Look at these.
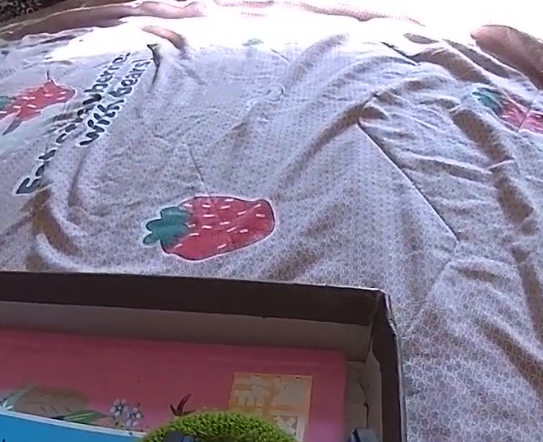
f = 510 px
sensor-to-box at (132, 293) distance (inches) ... 8.4
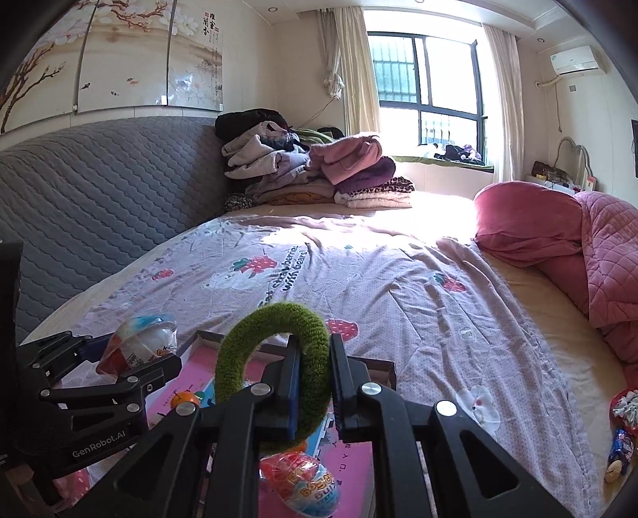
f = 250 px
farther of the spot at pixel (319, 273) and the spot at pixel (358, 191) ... spot at pixel (358, 191)
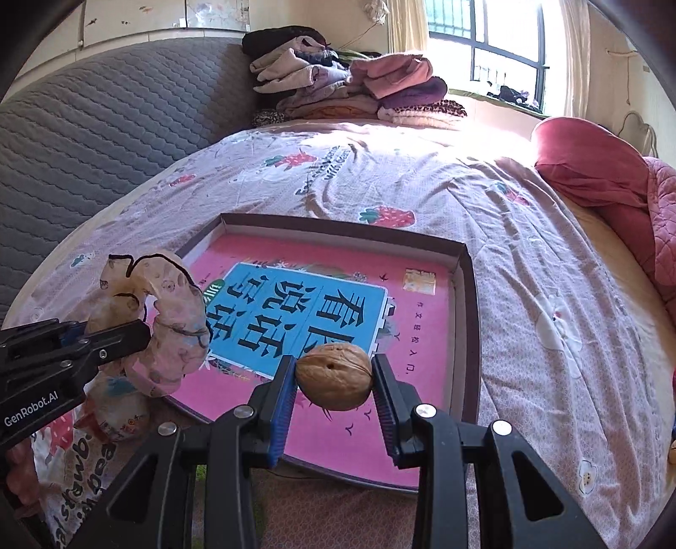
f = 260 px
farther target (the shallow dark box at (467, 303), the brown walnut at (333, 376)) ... shallow dark box
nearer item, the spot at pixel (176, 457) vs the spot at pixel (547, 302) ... spot at pixel (176, 457)
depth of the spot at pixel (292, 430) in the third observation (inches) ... 5.9
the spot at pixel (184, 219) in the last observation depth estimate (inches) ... 14.2
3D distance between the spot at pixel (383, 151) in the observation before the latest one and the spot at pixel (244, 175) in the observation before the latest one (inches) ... 27.6
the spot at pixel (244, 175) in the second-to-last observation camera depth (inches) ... 45.0
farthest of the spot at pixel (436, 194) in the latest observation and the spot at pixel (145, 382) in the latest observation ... spot at pixel (436, 194) in the latest observation
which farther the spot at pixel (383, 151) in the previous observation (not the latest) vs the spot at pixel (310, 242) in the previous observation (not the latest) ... spot at pixel (383, 151) in the previous observation (not the latest)
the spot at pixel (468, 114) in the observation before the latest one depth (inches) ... 88.4
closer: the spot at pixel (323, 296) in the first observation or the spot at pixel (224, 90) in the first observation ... spot at pixel (323, 296) in the first observation
